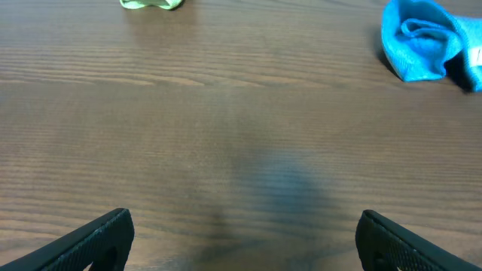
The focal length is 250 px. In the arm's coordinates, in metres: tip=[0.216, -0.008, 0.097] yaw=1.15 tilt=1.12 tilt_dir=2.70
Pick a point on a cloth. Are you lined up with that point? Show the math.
Cloth: pixel (427, 35)
Going straight down, the gripper lands: below the image
Error right in the image: about 0.240 m
Error up in the image: about 0.264 m
Image right, in the arm's axes = (cos(yaw), sin(yaw)) = (cos(1.15), sin(1.15)) = (0.408, 0.913)
Image up, in the arm's axes = (-sin(yaw), cos(yaw)) = (-0.913, 0.408)
Move = error right * image right + error up * image up = 0.240 * (0.408, 0.913) + 0.264 * (-0.913, 0.408) = (-0.143, 0.327) m
Goal = tip + move = (0.216, -0.008) + (-0.143, 0.327) = (0.073, 0.319) m
Length of the move = sqrt((-0.143)^2 + 0.327^2) = 0.357 m
Lined up (within 0.02 m)? 0.357 >= 0.02, so no
